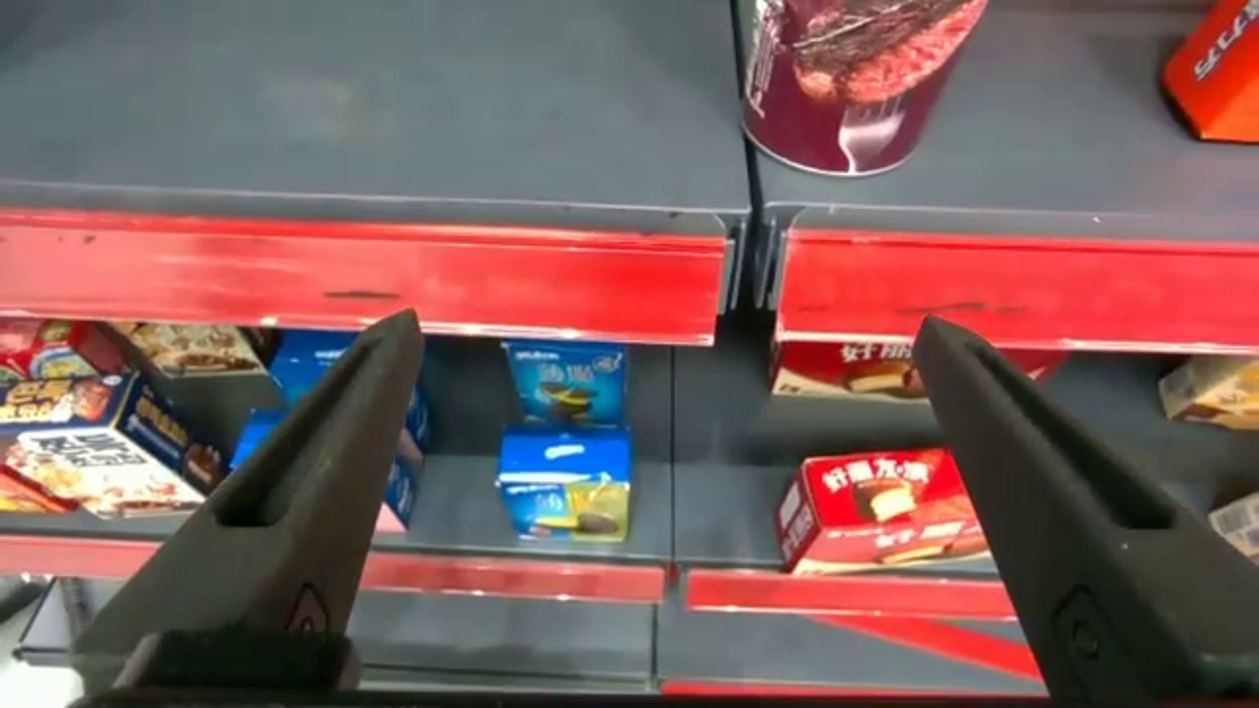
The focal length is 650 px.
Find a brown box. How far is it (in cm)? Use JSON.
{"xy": [1208, 392], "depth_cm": 59.0}
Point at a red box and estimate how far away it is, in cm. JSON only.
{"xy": [876, 512], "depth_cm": 47.8}
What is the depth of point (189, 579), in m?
0.068
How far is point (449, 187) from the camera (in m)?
0.226
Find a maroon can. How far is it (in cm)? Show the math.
Pixel: (850, 61)
Endpoints: (746, 87), (941, 87)
Size in pixels = 941 − 746 = 195 px
Actual size ≈ 6.3 cm
Depth = focal length × actual size / size in pixels = 650 × 6.3 / 195 = 21.0 cm
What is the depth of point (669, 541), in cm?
56.4
